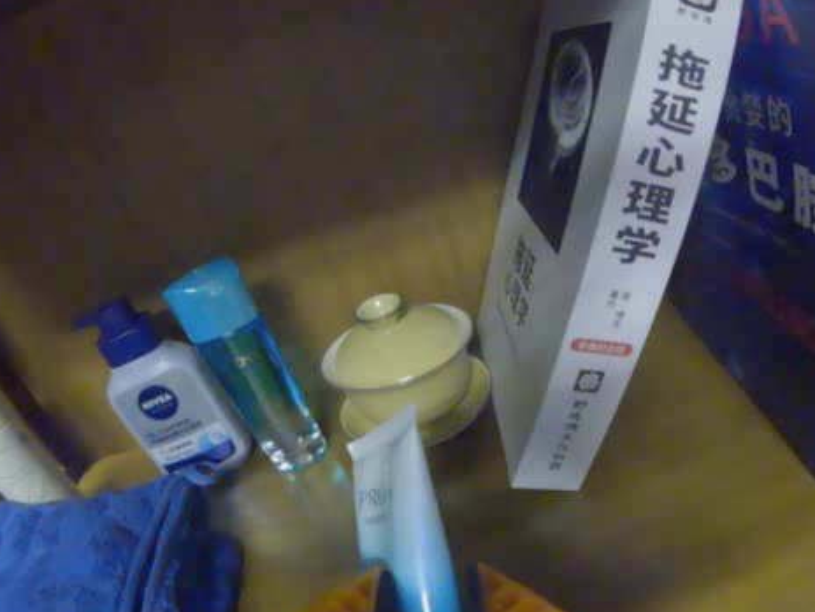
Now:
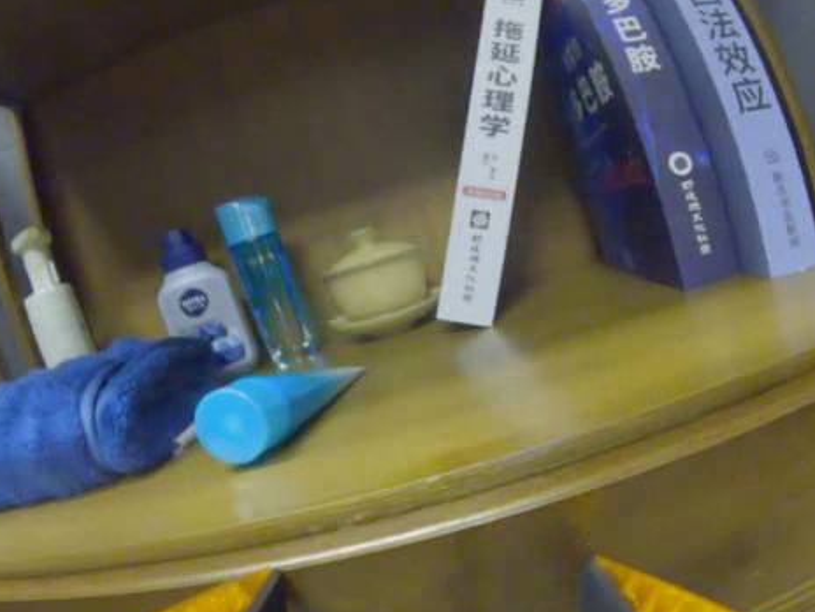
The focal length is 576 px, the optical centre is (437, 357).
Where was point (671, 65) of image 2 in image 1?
out of view
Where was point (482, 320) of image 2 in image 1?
[569, 485]
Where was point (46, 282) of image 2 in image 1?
out of view
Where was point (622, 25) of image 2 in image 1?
out of view
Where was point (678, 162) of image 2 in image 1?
out of view
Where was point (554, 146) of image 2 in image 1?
hidden
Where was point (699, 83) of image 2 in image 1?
out of view
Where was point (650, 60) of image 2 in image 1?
out of view
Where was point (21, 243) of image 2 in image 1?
out of view
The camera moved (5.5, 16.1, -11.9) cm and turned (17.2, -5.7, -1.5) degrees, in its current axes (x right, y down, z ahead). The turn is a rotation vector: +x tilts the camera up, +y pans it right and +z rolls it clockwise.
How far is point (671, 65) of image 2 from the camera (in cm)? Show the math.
Same point in image 1: out of view, so can't triangulate
Depth ≈ 23.9 cm
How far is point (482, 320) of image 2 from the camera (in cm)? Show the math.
Same point in image 1: (569, 485)
Lens distortion: too large to triangulate
Depth ≈ 32.7 cm
